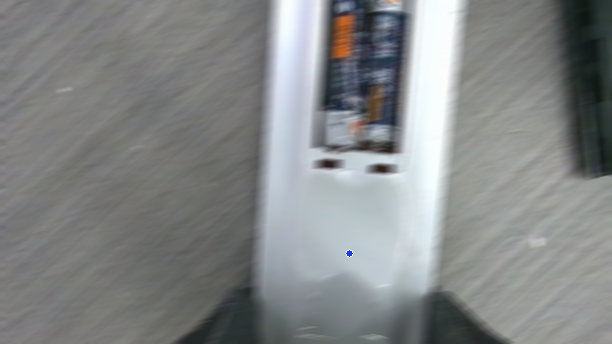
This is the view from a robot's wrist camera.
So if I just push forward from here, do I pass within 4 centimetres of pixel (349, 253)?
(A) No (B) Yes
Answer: B
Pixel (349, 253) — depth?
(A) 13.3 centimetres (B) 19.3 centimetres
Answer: A
